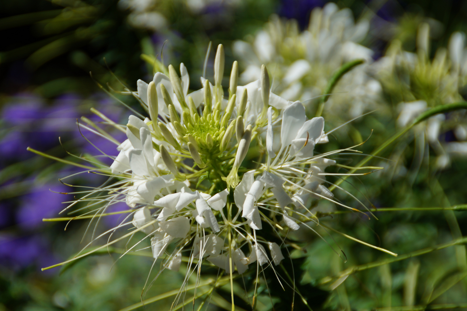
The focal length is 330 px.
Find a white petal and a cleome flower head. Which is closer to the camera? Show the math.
White petal: at (270, 134), depth: about 14.5 cm
Cleome flower head: at (213, 173), depth: about 17.7 cm
Comparison: 14.5 < 17.7
Closer: white petal
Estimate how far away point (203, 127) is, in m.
0.183
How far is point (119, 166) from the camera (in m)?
0.170
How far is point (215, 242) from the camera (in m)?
0.158
